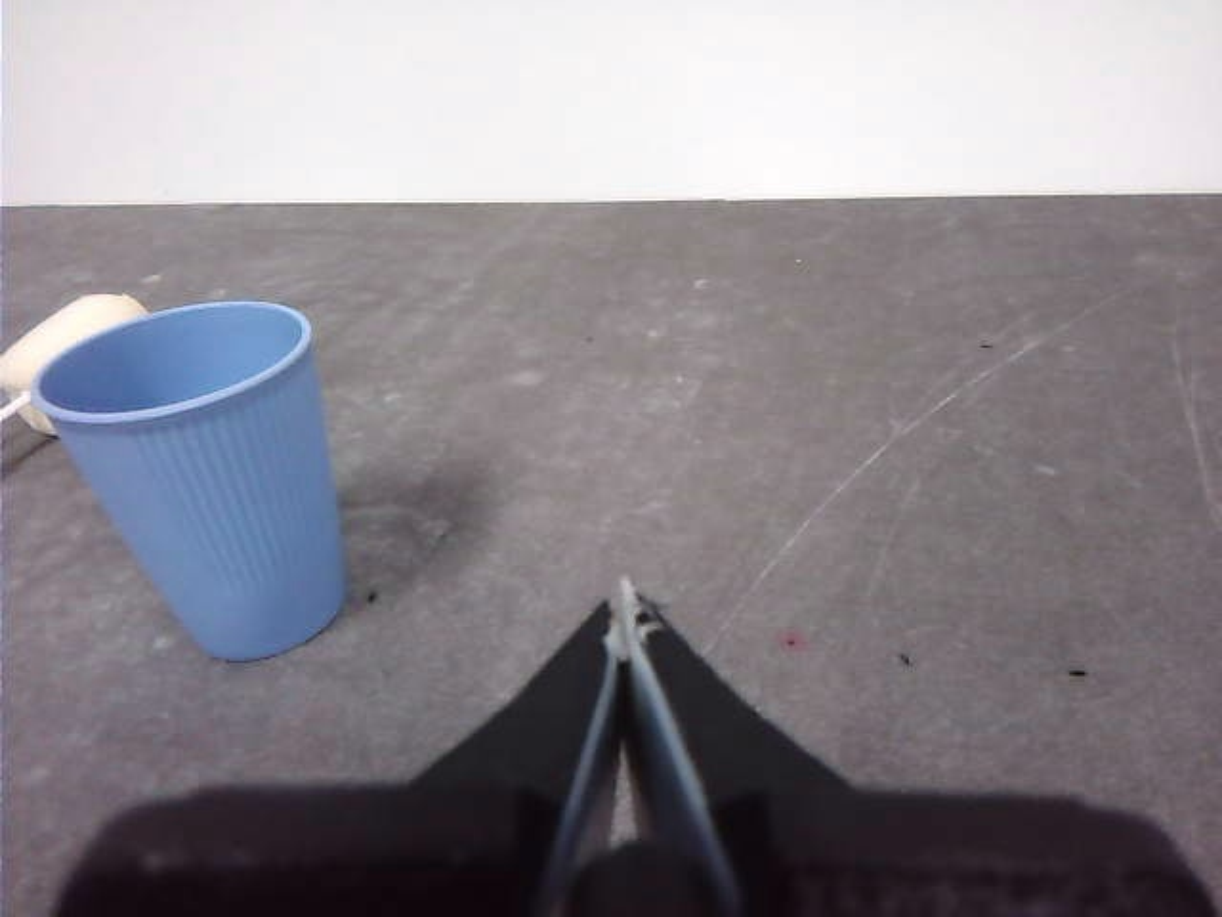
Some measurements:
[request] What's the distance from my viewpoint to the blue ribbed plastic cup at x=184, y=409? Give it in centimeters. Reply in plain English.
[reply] The picture puts the blue ribbed plastic cup at x=184, y=409 at a depth of 24.3 cm.
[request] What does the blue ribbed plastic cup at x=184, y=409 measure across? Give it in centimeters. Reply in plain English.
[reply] In reality, the blue ribbed plastic cup at x=184, y=409 is 7.2 cm wide.
